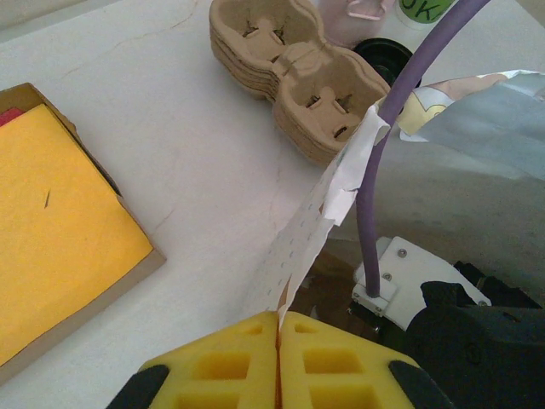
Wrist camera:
From the camera's view, compared with the brown pulp cup carrier seen at (320, 87), is the cardboard box seen at (23, 97) right or left?
left

To reach the cardboard box seen at (23, 97), does the gripper need to move down or up in the image?
up

Does moving the gripper forward 48 cm result in the fingertips passing the cardboard box seen at (23, 97)? (yes/no)
yes

